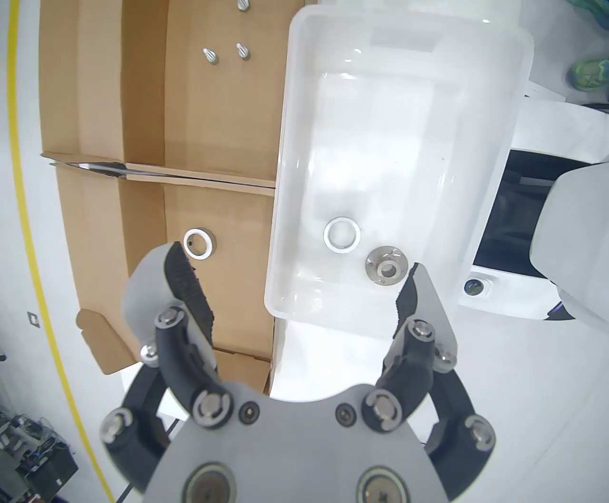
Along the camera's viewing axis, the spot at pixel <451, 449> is 58 millimeters out.
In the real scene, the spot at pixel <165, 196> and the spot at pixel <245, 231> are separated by 143 millimeters, point to point.
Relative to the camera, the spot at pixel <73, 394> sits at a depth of 1835 millimeters.
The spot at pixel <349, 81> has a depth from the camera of 265 millimeters.
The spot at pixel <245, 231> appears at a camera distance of 342 millimeters.
